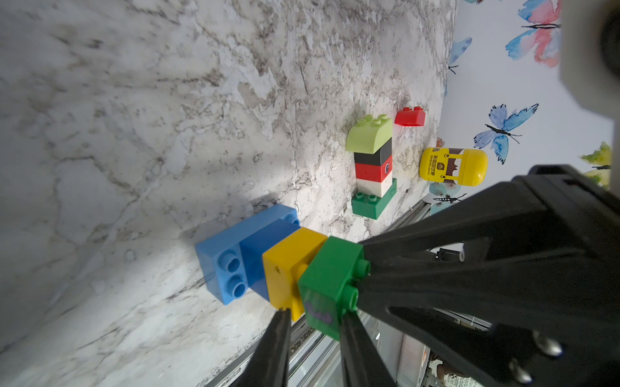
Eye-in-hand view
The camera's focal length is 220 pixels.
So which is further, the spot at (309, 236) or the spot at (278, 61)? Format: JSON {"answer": "spot at (278, 61)"}
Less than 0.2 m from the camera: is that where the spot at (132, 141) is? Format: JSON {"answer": true}
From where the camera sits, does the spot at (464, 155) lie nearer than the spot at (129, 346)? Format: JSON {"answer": false}
